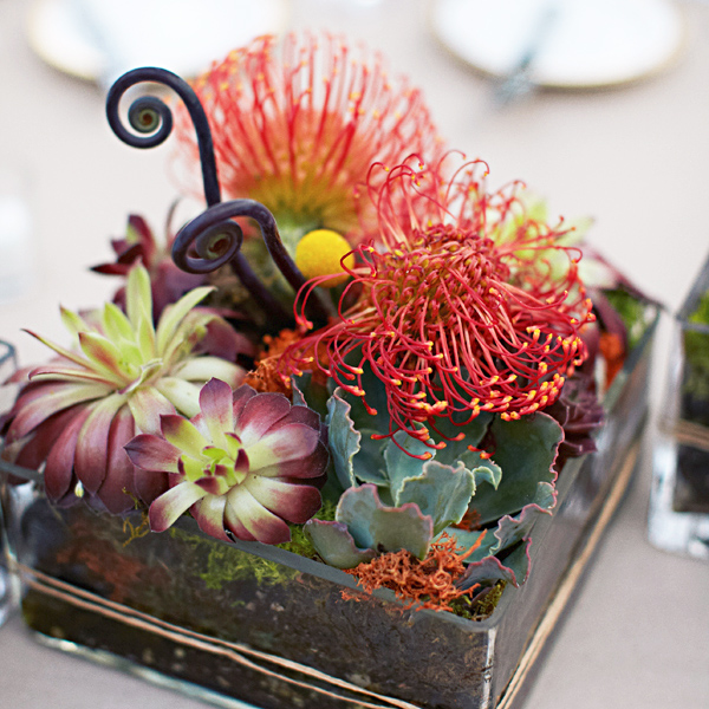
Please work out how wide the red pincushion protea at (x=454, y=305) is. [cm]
Just about 12.0 cm.

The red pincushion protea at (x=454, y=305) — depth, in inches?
Around 20.3 in.

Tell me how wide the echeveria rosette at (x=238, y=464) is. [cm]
The echeveria rosette at (x=238, y=464): about 6.7 cm.

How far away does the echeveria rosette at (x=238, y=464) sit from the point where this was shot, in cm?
Its depth is about 48.1 cm.

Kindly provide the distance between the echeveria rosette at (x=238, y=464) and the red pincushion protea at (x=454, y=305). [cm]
Roughly 10.1 cm in a straight line.

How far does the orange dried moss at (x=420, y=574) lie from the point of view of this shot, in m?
Estimated at 0.488 m.

